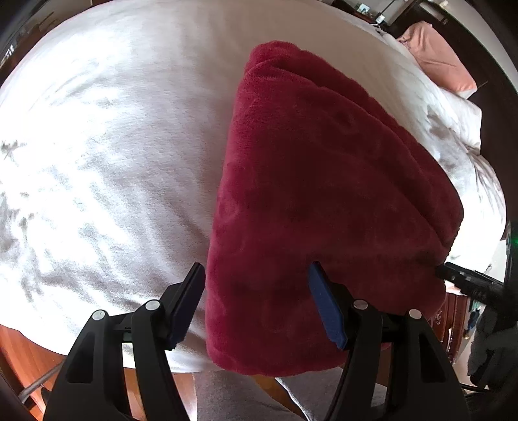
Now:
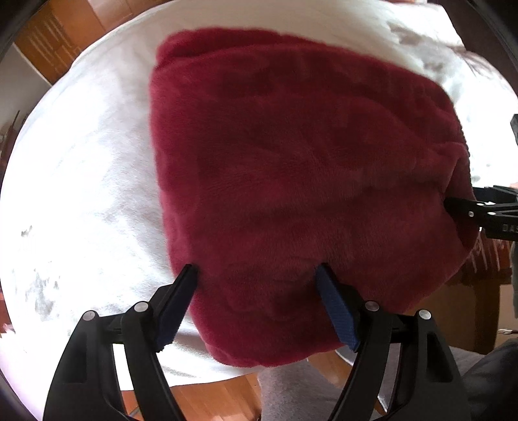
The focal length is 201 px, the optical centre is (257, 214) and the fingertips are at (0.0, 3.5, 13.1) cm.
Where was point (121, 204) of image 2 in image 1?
[142, 174]
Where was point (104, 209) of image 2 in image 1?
[118, 168]
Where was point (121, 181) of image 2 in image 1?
[151, 150]
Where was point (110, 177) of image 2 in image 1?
[138, 139]
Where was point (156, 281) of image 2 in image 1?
[158, 269]
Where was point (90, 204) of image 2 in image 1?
[101, 154]
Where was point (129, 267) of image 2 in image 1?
[129, 243]
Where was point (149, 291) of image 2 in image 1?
[145, 275]
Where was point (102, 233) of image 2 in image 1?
[106, 194]
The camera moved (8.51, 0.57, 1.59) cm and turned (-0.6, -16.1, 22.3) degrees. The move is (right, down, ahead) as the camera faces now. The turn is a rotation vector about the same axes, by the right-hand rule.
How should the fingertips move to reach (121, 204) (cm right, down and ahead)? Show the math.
Same point in image 1: (142, 174)
Lens distortion: too large to triangulate
Estimated depth ≈ 19.4 cm
Right of the camera ≈ -15.8 cm
Down from the camera ≈ -1.1 cm
Offset = (right, down, depth) − fingertips = (-15.8, -1.1, 19.4) − (0.0, 3.5, 13.1) = (-15.8, -4.6, 6.3) cm
Between the fingers? no
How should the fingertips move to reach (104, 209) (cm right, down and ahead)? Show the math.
Same point in image 1: (118, 168)
Lens distortion: too large to triangulate
Estimated depth ≈ 19.5 cm
Right of the camera ≈ -18.8 cm
Down from the camera ≈ -0.6 cm
Offset = (right, down, depth) − fingertips = (-18.8, -0.6, 19.5) − (0.0, 3.5, 13.1) = (-18.8, -4.1, 6.4) cm
Between the fingers? no
